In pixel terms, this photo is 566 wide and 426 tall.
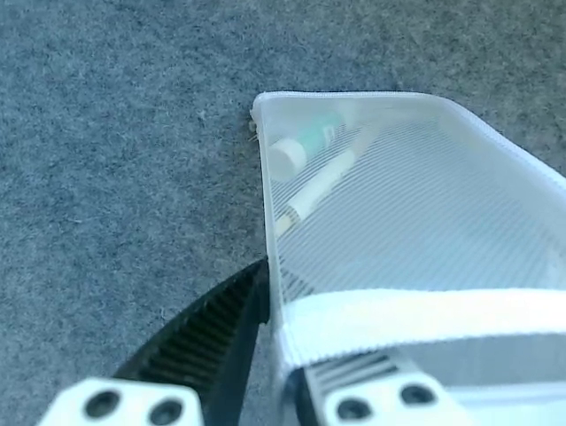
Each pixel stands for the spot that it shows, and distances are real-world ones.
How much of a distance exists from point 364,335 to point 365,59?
8.86 inches

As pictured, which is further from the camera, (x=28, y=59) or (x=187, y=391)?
(x=28, y=59)

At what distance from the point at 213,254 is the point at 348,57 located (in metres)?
0.159

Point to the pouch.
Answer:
(415, 223)

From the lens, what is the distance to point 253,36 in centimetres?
27.0

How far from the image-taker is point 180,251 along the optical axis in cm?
26.0

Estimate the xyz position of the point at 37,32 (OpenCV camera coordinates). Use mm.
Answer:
(-166, -122, 269)

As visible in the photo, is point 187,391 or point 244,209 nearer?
point 187,391

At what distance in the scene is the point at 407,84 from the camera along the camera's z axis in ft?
0.878

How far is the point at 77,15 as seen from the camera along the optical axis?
0.887ft

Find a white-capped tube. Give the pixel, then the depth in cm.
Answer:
(296, 151), 24.4 cm

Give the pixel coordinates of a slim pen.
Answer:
(318, 186)

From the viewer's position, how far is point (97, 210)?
26.2 centimetres

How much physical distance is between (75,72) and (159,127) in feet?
0.222

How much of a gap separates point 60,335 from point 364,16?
0.287 metres

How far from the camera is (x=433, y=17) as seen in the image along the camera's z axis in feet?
0.888

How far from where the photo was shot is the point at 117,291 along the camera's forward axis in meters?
0.258

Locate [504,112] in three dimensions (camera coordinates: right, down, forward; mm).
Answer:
(146, -66, 266)

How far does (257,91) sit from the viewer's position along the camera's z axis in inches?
10.56
